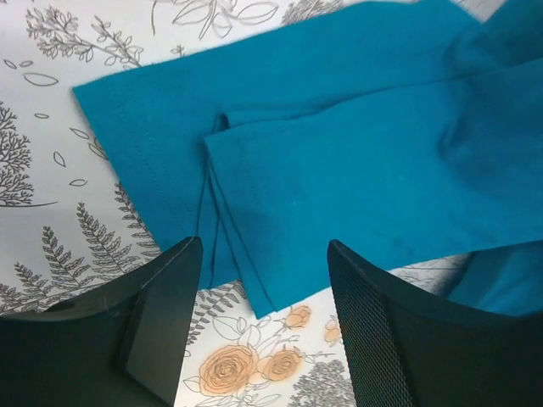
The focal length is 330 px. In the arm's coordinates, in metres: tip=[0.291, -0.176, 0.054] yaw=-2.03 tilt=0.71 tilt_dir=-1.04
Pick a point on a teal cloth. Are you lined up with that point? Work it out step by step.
Teal cloth: at (282, 142)
Where the gripper would land if lowered vertically: (237, 225)
Error right in the image: about 0.025 m
Error up in the image: about 0.042 m
Image right, in the arm's axes = (cos(yaw), sin(yaw)) = (cos(-2.03), sin(-2.03)) = (-0.443, -0.896)
Image up, in the arm's axes = (-sin(yaw), cos(yaw)) = (0.896, -0.443)
Move = error right * image right + error up * image up = 0.025 * (-0.443, -0.896) + 0.042 * (0.896, -0.443) = (0.027, -0.041) m
Target = tip + move = (0.291, -0.176) + (0.027, -0.041) = (0.318, -0.217) m
Length of the move = sqrt(0.027^2 + (-0.041)^2) = 0.049 m
Lined up (within 0.02 m)? 0.049 >= 0.02, so no
